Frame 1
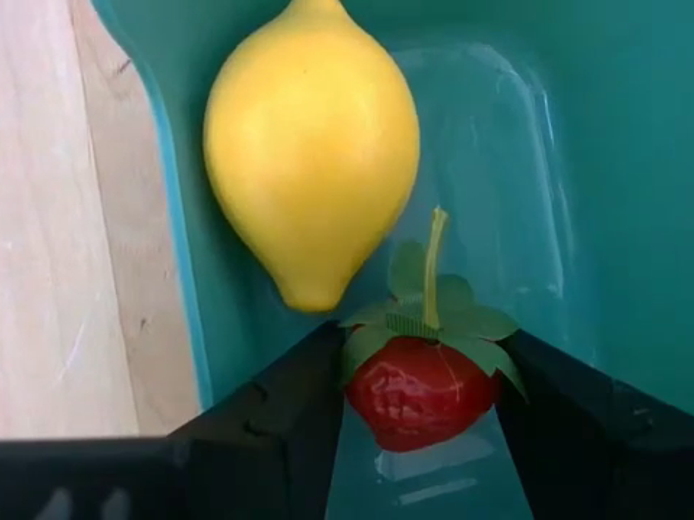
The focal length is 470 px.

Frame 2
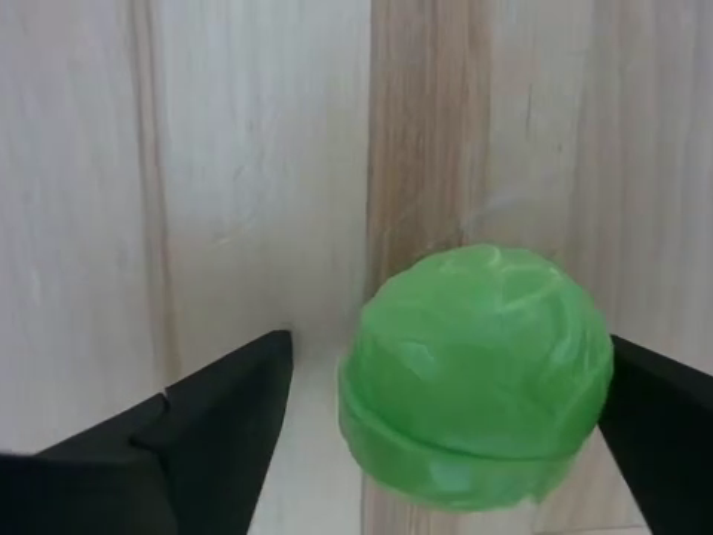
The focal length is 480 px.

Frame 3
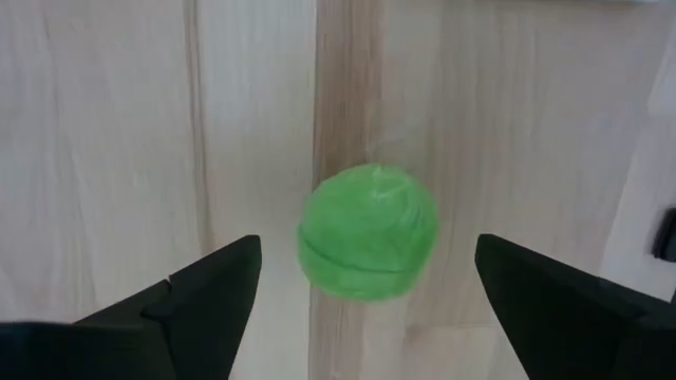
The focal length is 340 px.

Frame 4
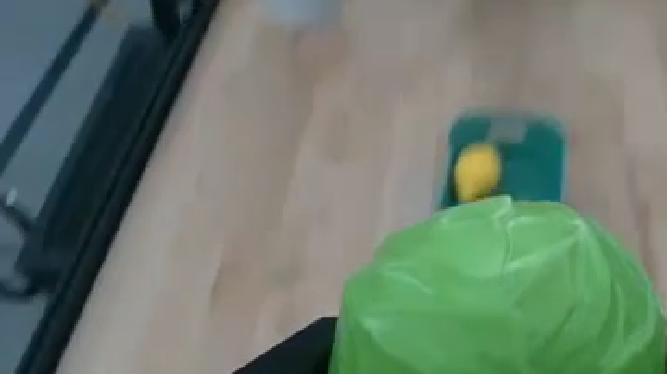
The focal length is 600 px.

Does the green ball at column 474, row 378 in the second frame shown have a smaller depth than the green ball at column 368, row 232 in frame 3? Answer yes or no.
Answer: yes
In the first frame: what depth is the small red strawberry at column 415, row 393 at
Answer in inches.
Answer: approximately 3 inches
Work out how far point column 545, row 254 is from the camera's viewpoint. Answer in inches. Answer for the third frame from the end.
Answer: approximately 4 inches
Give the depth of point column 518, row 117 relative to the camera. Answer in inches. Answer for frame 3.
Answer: approximately 5 inches
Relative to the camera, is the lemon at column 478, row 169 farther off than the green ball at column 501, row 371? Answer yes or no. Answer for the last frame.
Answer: yes
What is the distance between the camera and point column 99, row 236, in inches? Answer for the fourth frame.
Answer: approximately 23 inches
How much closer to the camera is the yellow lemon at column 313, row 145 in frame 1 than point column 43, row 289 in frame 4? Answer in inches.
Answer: 19 inches
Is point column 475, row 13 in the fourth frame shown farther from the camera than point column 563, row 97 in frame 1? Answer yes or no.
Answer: yes
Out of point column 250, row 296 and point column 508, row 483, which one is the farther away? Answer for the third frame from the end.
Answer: point column 250, row 296
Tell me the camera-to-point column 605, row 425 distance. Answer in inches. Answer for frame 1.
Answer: approximately 2 inches
